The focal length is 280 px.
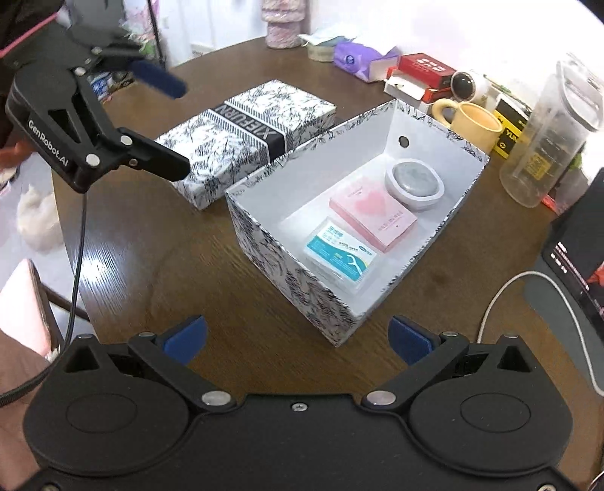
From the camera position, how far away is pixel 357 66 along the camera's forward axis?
515mm

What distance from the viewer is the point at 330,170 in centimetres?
32.6

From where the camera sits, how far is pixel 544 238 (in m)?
0.35

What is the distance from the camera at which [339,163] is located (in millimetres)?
331

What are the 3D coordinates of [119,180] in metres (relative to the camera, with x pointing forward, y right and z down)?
(0.354, -0.289, -0.122)

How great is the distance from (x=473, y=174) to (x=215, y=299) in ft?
1.13

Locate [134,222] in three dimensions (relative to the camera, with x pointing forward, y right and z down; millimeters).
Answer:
(311, -221, -47)

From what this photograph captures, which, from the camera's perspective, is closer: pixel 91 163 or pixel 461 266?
pixel 91 163

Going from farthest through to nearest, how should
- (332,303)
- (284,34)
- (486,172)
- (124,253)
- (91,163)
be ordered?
(284,34) → (486,172) → (124,253) → (332,303) → (91,163)

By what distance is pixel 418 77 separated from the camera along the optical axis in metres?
0.43

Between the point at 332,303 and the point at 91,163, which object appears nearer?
the point at 91,163

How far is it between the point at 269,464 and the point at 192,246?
29.1 cm

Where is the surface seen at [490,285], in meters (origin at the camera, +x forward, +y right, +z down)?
(0.299, 0.235, 0.034)

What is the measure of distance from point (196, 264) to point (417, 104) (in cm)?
48.8

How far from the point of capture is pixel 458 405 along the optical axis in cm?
5.0

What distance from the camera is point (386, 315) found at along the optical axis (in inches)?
10.75

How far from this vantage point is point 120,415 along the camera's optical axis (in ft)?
0.14

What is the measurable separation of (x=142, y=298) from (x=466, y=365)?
0.958ft

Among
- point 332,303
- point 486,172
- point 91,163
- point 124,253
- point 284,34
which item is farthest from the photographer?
point 284,34

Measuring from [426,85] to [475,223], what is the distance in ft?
0.97

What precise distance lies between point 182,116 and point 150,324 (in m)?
0.41

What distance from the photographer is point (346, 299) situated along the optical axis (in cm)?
27.9

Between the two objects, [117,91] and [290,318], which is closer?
[290,318]
